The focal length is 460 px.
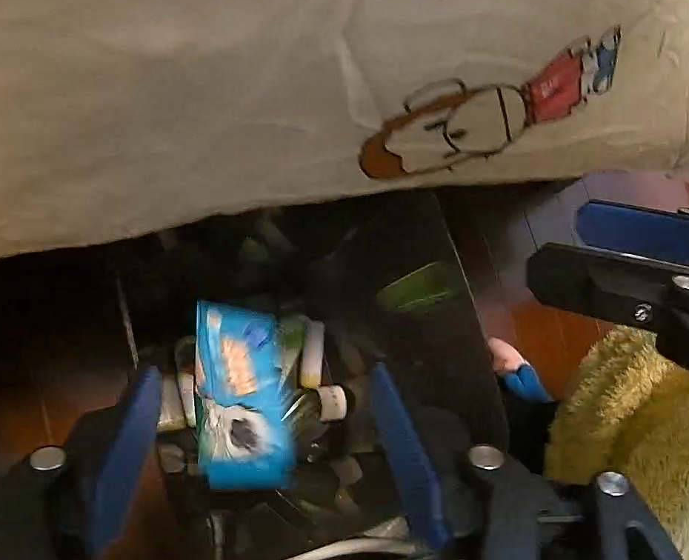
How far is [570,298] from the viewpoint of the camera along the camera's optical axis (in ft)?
0.38

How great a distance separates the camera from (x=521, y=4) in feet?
0.36

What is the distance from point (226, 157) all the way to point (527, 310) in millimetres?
516

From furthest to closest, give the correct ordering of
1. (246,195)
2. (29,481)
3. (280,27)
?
(246,195) > (280,27) > (29,481)

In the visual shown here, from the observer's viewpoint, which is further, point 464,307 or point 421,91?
point 464,307

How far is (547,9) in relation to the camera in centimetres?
11.3

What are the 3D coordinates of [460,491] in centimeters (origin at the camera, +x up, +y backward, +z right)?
(-3.8, -7.6, 2.2)

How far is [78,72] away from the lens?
0.268ft

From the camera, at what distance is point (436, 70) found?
0.13 meters

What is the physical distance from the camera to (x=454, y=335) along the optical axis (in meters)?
0.26

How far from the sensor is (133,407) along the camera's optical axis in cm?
9.3

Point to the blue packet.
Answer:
(243, 408)

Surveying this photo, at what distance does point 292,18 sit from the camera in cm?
9.3

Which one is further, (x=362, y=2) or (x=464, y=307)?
(x=464, y=307)

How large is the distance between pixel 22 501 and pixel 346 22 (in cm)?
12.3

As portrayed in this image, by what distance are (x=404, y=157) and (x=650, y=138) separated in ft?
0.66

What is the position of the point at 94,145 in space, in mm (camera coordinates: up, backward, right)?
(37, -107, -67)

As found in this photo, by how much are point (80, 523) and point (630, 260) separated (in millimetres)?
135
